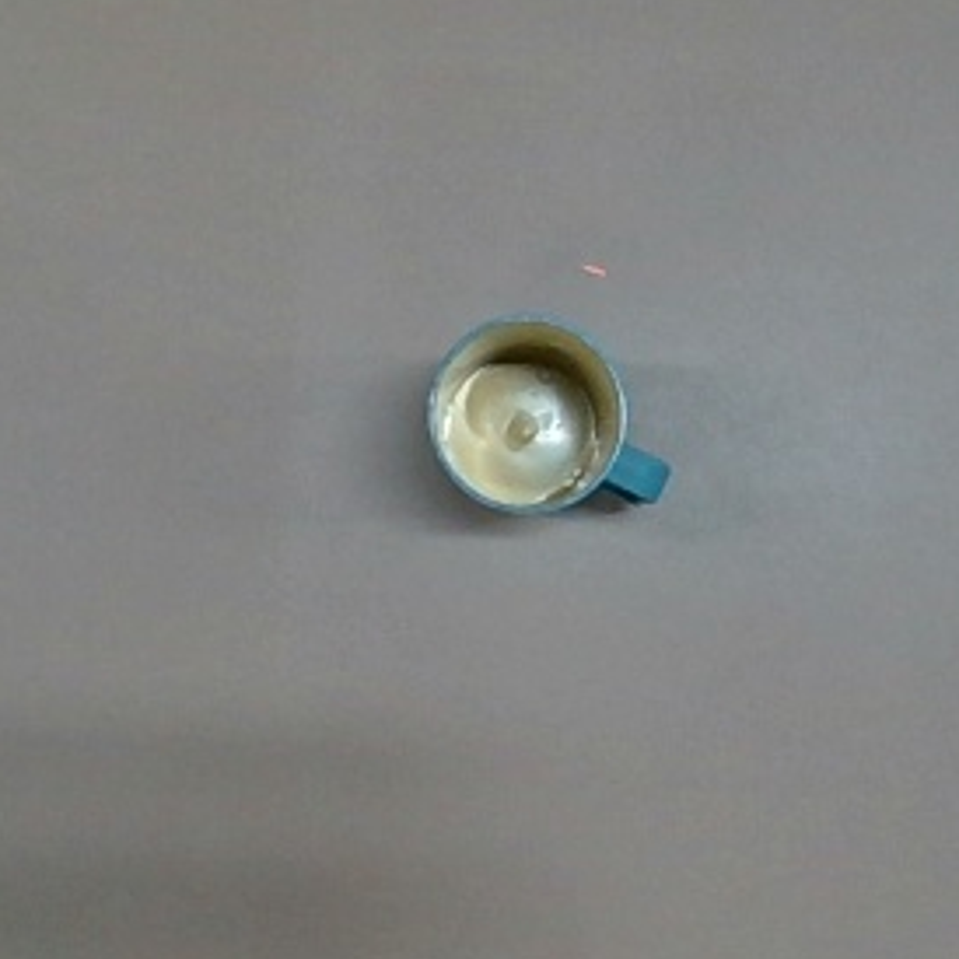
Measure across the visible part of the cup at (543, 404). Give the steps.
True size ≈ 9.3 cm
Opposite edges: (534, 317), (554, 508)
Size in pixels = √((554 − 534)² + (508 − 317)²) = 192 px
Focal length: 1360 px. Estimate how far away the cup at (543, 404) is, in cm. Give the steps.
Distance = focal length × true size ÷ size in pixels = 1360 × 9.3 ÷ 192 = 65.9 cm
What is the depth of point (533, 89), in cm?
65.8
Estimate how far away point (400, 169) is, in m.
0.659
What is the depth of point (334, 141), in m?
0.659
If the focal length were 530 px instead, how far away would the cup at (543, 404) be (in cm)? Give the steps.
Distance = focal length × true size ÷ size in pixels = 530 × 9.3 ÷ 192 = 25.7 cm
